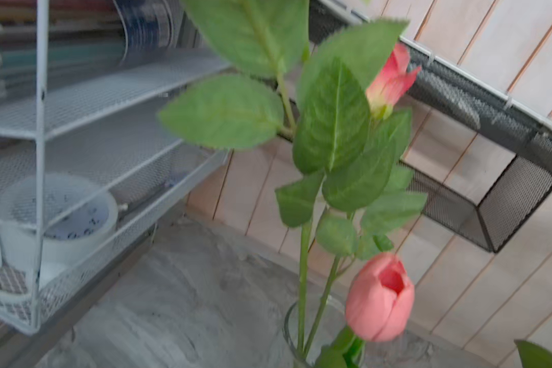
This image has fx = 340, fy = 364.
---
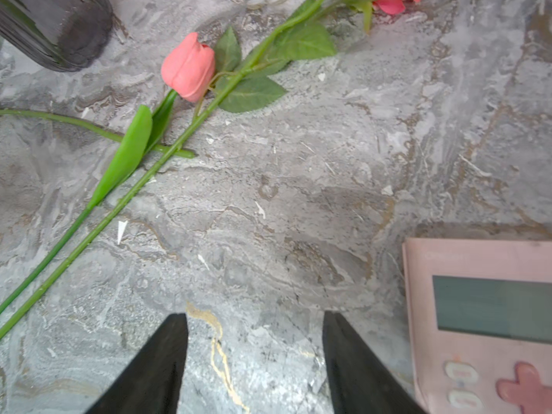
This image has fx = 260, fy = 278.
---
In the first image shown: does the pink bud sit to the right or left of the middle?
right
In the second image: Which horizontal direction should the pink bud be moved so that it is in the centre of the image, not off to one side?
right
